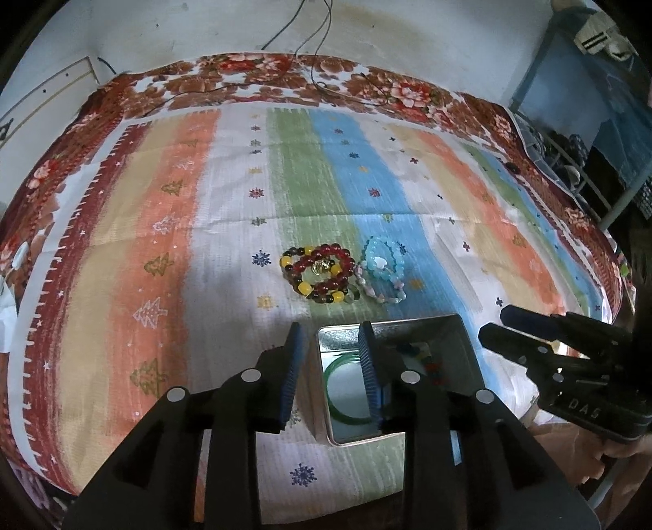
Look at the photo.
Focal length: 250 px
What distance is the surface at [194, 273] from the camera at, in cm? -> The depth is 25.5cm.
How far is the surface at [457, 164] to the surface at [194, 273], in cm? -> It comes to 65.5cm.
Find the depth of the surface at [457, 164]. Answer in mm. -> Looks like 573mm.
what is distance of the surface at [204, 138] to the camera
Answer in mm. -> Estimated at 409mm.
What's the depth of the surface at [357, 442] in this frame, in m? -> 0.139m, roughly.
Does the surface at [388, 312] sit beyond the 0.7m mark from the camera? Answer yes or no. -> No.
